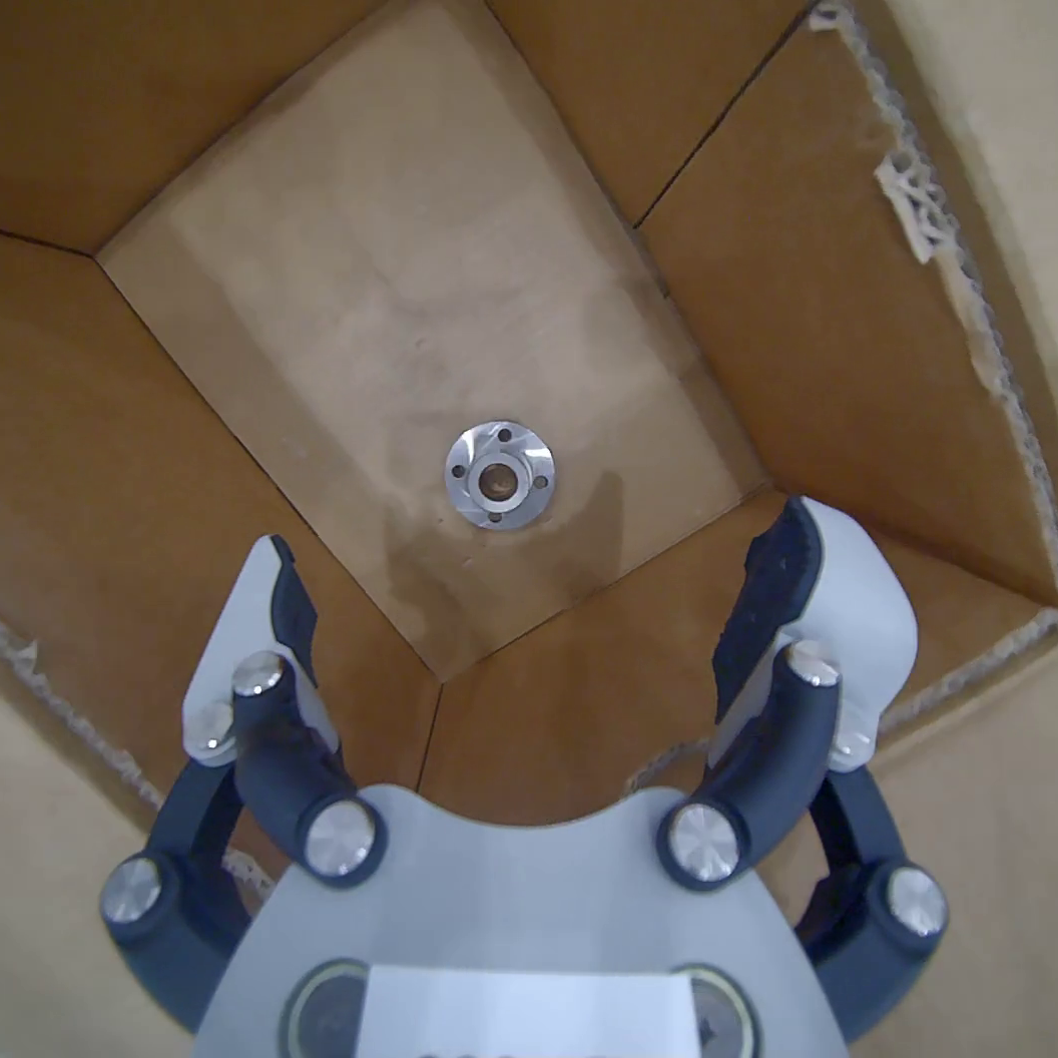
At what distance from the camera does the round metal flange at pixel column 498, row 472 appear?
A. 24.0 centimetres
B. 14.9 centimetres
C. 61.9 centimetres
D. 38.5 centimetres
A. 24.0 centimetres
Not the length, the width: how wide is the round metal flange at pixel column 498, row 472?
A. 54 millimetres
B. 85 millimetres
A. 54 millimetres
